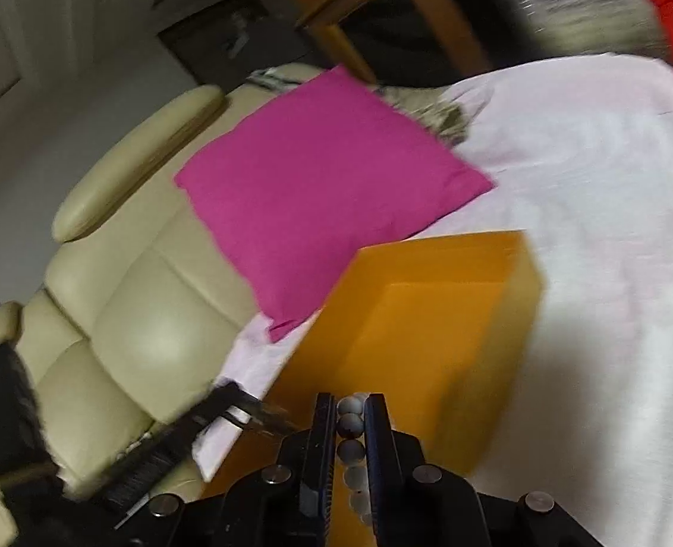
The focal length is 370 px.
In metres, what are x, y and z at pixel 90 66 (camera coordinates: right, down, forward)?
(-2.823, -2.462, 2.999)

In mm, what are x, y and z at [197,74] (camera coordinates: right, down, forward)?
(-1684, -2467, 3757)

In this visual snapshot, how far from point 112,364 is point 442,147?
68.1 centimetres

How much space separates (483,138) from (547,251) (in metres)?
0.317

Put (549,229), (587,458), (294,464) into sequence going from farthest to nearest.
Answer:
(549,229) > (587,458) > (294,464)

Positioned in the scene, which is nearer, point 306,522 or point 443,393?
point 306,522

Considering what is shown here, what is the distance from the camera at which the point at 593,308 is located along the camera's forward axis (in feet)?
0.770

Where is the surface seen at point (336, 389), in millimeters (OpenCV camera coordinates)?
(-1, 118, 360)

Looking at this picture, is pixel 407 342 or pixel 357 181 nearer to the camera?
pixel 407 342

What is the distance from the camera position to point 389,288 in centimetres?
42.3

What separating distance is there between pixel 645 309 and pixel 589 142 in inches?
12.41

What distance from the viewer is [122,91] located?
3.305m

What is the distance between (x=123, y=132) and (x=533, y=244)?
431.8 centimetres

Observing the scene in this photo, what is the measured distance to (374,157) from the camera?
1.642 ft

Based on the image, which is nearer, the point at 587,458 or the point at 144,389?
the point at 587,458

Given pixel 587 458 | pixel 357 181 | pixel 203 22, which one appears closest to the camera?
pixel 587 458

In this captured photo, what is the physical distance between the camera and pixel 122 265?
2.137 ft

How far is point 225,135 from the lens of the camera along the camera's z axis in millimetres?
576

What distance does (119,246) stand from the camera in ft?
2.167

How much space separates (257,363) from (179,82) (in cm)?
437.4

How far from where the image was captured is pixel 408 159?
0.495 meters

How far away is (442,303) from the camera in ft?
1.132

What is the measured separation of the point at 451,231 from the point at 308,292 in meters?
0.205
